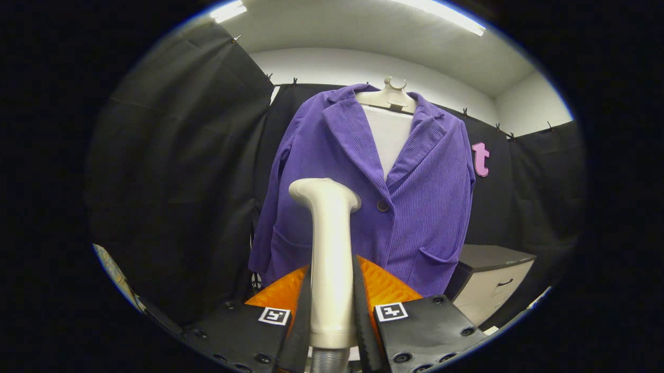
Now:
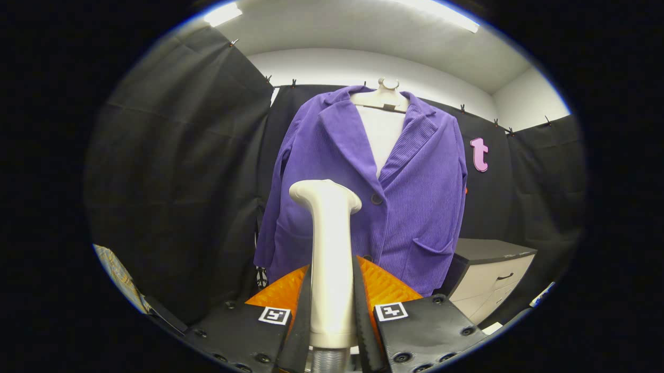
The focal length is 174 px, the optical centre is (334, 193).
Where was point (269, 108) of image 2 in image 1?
[268, 107]
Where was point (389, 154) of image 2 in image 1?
[396, 157]
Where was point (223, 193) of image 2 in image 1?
[219, 193]
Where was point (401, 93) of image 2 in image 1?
[408, 93]
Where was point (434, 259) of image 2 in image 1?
[439, 267]
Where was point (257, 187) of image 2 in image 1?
[254, 187]
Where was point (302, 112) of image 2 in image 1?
[304, 110]
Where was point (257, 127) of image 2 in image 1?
[256, 125]
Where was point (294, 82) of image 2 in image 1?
[295, 81]
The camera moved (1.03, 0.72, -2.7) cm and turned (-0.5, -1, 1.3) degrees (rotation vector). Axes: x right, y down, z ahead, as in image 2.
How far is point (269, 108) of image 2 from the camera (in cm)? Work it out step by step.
Same point in image 1: (268, 107)
Lens distortion: too large to triangulate
Depth ≈ 113.3 cm
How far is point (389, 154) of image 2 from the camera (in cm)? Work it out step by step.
Same point in image 1: (396, 157)
Lens distortion: too large to triangulate
Depth ≈ 33.5 cm
